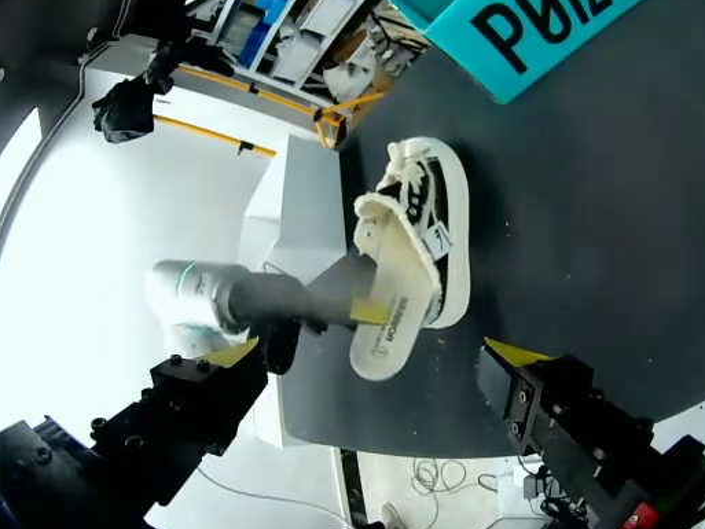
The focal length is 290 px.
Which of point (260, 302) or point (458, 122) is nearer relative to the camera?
point (260, 302)

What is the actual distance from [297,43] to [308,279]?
1.894 m

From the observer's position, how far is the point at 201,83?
167.3 centimetres

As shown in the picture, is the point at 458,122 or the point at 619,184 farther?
the point at 458,122

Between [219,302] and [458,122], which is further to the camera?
[458,122]

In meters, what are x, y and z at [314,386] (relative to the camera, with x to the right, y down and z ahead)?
(-0.087, 0.268, 0.593)

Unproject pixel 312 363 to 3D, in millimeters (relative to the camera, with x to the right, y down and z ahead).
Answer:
(-90, 220, 615)

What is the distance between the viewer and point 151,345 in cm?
121.6

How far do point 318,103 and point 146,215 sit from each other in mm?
1668

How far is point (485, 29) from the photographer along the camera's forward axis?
0.203 m

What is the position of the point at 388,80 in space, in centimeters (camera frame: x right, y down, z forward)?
(23.9, -132.8, 178.4)

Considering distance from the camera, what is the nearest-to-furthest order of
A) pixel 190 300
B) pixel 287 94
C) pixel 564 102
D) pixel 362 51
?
pixel 564 102, pixel 190 300, pixel 362 51, pixel 287 94

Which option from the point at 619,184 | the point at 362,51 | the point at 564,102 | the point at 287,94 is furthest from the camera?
the point at 287,94

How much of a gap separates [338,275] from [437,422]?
346mm

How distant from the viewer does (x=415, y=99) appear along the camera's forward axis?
0.466 m

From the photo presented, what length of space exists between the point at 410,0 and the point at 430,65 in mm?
141

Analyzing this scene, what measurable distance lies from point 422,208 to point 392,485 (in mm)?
1659

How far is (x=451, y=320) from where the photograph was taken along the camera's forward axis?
1.014ft

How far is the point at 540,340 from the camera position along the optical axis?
0.231 metres

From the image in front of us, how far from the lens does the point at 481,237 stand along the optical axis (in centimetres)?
31.4

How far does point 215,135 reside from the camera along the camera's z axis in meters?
1.357

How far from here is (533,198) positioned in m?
0.260

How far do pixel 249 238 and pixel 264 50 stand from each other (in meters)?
1.781
